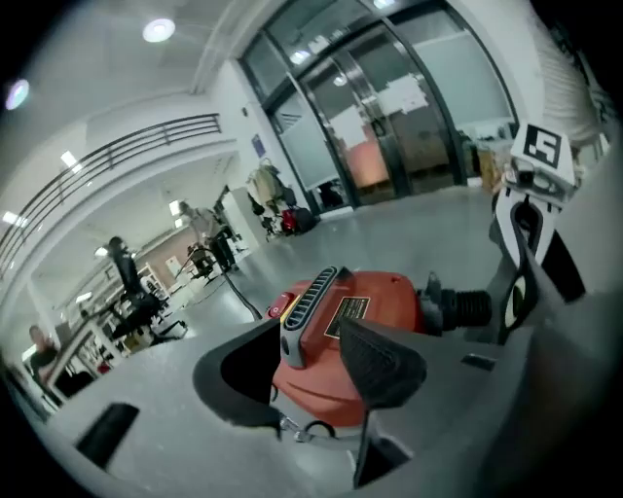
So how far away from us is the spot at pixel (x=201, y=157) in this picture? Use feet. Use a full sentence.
As far as I can tell, the spot at pixel (x=201, y=157) is 8.0 feet from the camera.
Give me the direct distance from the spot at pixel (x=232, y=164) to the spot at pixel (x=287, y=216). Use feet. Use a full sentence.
Between the spot at pixel (x=232, y=164) and the spot at pixel (x=287, y=216), the distance is 8.5 feet.
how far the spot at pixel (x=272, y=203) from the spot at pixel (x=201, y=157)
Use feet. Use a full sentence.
Going straight from the spot at pixel (x=272, y=203) to the spot at pixel (x=201, y=157) covers 6.5 feet.
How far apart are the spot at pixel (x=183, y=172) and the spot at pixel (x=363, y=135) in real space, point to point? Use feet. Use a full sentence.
The spot at pixel (x=183, y=172) and the spot at pixel (x=363, y=135) are 12.4 feet apart.
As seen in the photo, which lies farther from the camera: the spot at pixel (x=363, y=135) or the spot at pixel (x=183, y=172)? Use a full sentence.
For the spot at pixel (x=363, y=135) versus the spot at pixel (x=183, y=172), the deeper object is the spot at pixel (x=183, y=172).
